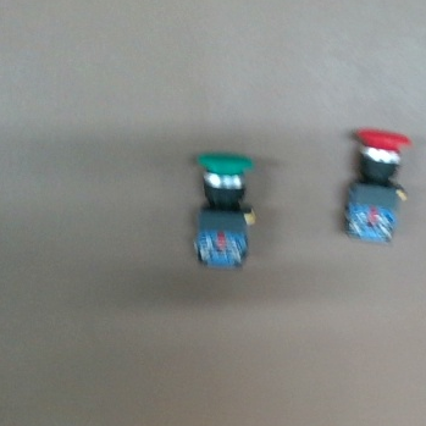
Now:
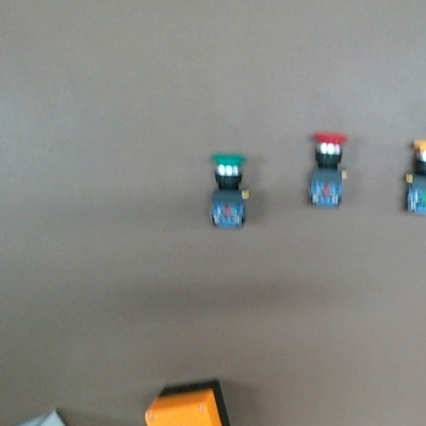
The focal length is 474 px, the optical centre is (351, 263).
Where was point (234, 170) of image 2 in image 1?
[235, 181]
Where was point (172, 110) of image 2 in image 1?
[137, 81]
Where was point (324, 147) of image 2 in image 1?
[373, 151]
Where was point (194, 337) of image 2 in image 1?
[165, 412]
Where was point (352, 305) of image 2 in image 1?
[391, 371]
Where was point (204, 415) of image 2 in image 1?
out of view
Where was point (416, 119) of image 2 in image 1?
out of view
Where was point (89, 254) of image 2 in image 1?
[4, 295]
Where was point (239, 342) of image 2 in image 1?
[231, 418]
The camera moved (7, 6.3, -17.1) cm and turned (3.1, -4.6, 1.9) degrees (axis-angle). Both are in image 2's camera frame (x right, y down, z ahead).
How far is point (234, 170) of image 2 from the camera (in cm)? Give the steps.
Same point in image 1: (235, 181)
Lens distortion: small
Corrected for the turn = (235, 181) rotated by (-3.1, 4.6, -1.9) degrees = (273, 211)
Shift in y = 211 - 170 = 41 px
Pixels from centre = 211 - 263 = -52 px
Depth = (focal length * move down - pixels from centre * move ahead) / shift = (474 * 6.3 - (-52) * (-17.1)) / 41 = (2986.2 - 889.2) / 41 = 2097 / 41 = 51.1 cm
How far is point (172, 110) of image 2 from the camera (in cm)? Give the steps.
Same point in image 1: (137, 81)
Lens distortion: small
Corrected for the turn = (137, 81) rotated by (-3.1, 4.6, -1.9) degrees = (180, 121)
Shift in y = 121 - 110 = 11 px
Pixels from centre = 121 - 263 = -142 px
Depth = (focal length * move down - pixels from centre * move ahead) / shift = (474 * 6.3 - (-142) * (-17.1)) / 11 = (2986.2 - 2428.2) / 11 = 558 / 11 = 50.7 cm
